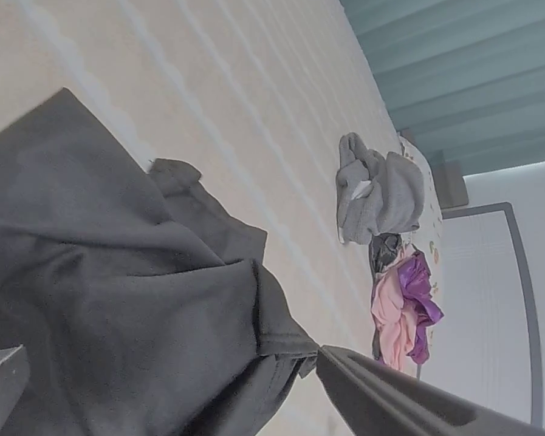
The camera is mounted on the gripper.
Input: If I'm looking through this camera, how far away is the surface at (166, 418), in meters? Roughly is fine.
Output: ~0.17 metres
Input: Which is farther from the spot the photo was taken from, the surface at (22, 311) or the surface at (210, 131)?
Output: The surface at (210, 131)
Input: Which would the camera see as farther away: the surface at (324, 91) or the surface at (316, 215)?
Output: The surface at (324, 91)
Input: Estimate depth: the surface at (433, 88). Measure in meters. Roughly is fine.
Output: ~1.49 metres
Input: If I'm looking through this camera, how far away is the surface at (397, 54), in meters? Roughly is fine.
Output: ~1.41 metres
